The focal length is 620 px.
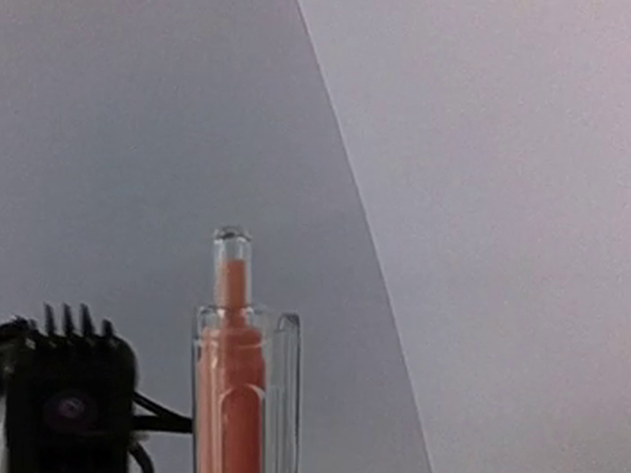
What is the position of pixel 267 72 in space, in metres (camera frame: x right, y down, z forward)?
(-0.060, -0.218, 0.799)

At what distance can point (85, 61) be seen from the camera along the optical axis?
670 millimetres

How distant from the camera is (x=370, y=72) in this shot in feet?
2.50

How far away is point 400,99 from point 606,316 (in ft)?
1.14

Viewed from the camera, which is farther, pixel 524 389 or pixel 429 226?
pixel 429 226

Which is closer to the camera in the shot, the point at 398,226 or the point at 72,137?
the point at 72,137

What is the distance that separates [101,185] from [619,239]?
1.784ft

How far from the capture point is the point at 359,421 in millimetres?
814

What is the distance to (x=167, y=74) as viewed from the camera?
72.2 cm

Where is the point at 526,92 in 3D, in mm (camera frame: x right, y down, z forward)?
(209, -145, 580)

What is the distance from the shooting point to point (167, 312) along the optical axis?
0.69 m

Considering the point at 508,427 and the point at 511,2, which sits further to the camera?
the point at 508,427

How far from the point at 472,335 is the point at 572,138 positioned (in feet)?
0.94

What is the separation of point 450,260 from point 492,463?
0.902 feet

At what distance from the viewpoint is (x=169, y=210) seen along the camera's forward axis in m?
0.70

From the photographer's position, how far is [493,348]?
2.321 feet

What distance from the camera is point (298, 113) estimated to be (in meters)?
0.81

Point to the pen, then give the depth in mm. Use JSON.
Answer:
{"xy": [232, 447], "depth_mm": 88}
